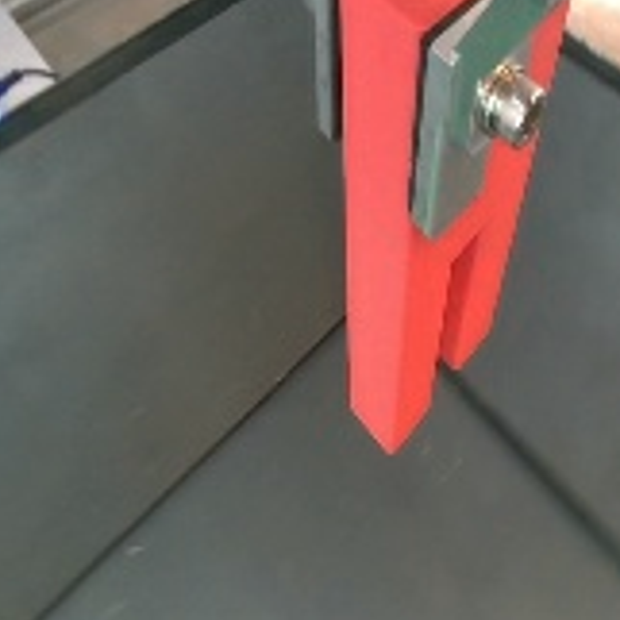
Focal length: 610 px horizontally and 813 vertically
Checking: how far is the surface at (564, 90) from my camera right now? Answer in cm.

About 43.4 centimeters.

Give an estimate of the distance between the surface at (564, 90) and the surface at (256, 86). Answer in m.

~0.235 meters

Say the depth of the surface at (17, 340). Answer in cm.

Estimated at 40.6 centimeters.

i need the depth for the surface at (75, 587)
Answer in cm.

The surface at (75, 587) sits about 43.6 centimeters away.

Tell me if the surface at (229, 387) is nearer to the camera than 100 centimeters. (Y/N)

Y.

